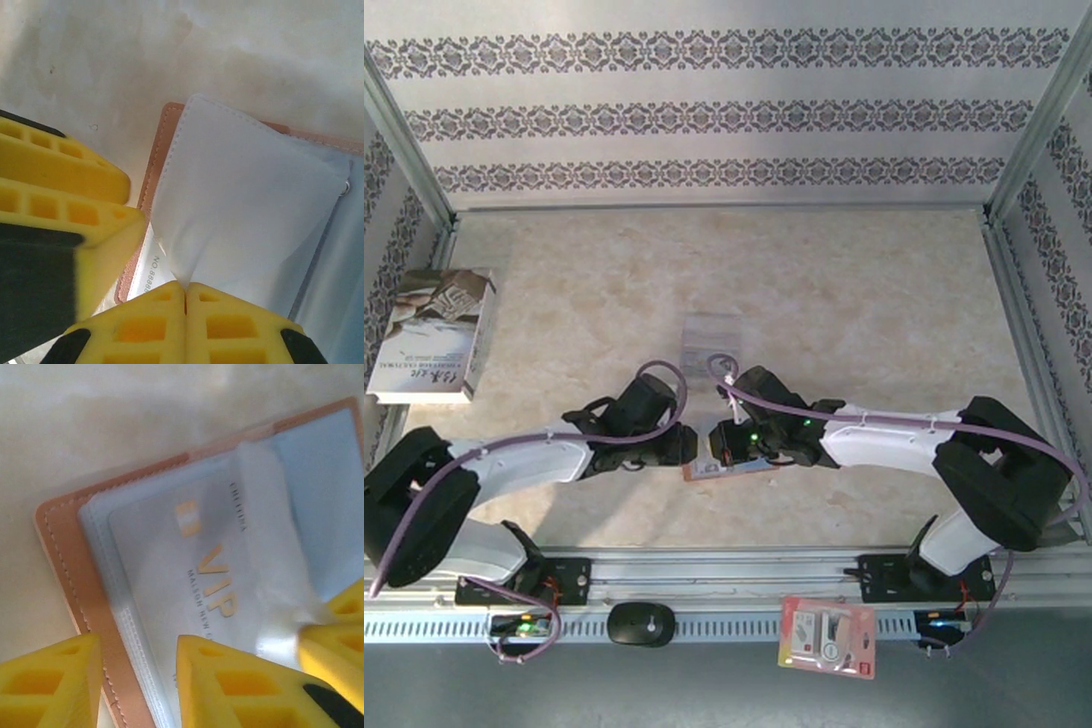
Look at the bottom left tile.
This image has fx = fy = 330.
Operator: tool tip to the pale credit card at [209, 570], in tool frame
Use cm.
Robot: right by 2.6 cm, up by 0.6 cm and forward by 3.3 cm
